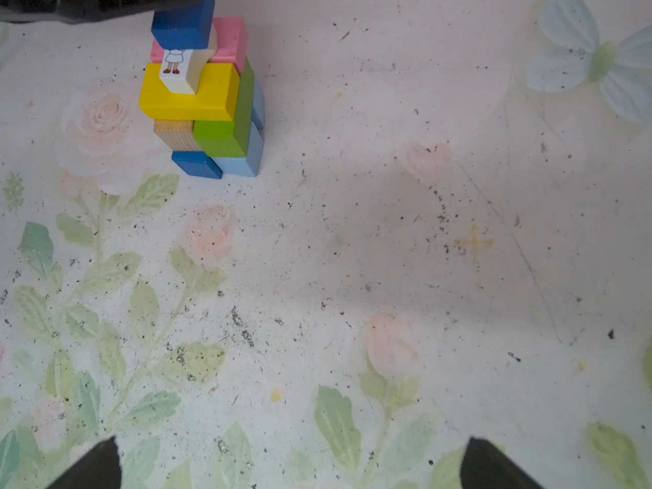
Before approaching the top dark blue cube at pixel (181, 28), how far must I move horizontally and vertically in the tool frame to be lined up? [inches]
The gripper should go 2 in to the left and 4 in up.

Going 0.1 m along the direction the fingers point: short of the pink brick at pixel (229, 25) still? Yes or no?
yes

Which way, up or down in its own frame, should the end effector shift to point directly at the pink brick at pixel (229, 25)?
In the gripper frame, the vertical direction toward the pink brick at pixel (229, 25) is up.

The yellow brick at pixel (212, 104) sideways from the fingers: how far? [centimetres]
Roughly 5 cm to the left.

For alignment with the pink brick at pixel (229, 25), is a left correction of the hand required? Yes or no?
yes

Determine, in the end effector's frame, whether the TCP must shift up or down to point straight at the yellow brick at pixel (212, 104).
In gripper coordinates, the vertical direction toward the yellow brick at pixel (212, 104) is up.

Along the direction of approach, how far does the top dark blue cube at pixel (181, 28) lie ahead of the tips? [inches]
Roughly 7 in.

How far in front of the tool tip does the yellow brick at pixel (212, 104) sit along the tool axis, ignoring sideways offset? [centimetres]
17 cm more.

